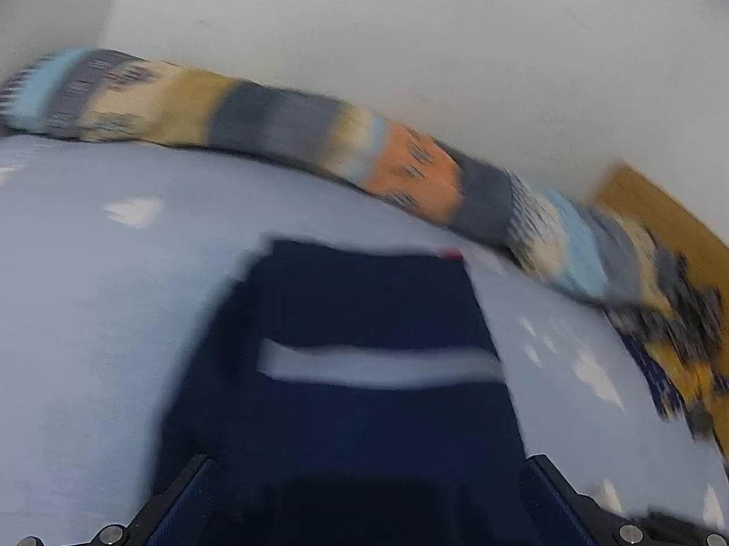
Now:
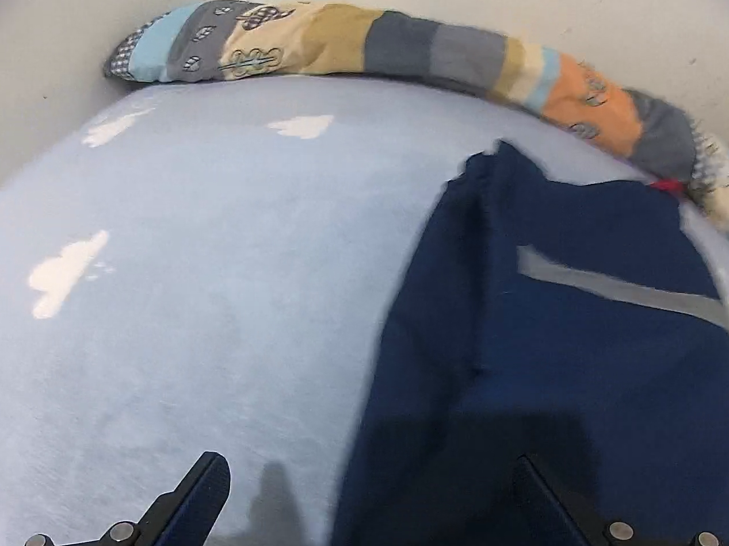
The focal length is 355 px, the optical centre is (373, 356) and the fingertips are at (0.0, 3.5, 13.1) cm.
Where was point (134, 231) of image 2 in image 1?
out of view
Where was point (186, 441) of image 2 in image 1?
[38, 507]
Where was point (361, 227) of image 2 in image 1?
[162, 330]
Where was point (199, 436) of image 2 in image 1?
[47, 504]
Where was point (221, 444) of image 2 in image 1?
[62, 510]
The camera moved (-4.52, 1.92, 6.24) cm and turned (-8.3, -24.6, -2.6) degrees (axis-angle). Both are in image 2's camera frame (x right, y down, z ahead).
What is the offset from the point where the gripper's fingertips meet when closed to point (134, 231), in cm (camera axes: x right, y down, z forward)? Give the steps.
Match in image 1: out of view, so can't triangulate
Depth by eye ≈ 23.4 cm
Right of the camera ≈ -20.0 cm
Down from the camera ≈ -10.4 cm
Offset = (right, down, depth) - fingertips = (-20.0, -10.4, 23.4) - (0.0, 3.5, 13.1) = (-20.0, -13.9, 10.3) cm
Would the fingertips close on that exact spot? no
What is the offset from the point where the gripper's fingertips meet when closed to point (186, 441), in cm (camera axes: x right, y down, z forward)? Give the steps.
Match in image 1: (38, 507)
Lens distortion: too large to triangulate
Depth by eye ≈ 15.0 cm
Right of the camera ≈ -9.0 cm
Down from the camera ≈ 4.1 cm
Offset = (right, down, depth) - fingertips = (-9.0, 4.1, 15.0) - (0.0, 3.5, 13.1) = (-9.0, 0.6, 1.9) cm
Would the fingertips close on that exact spot? no
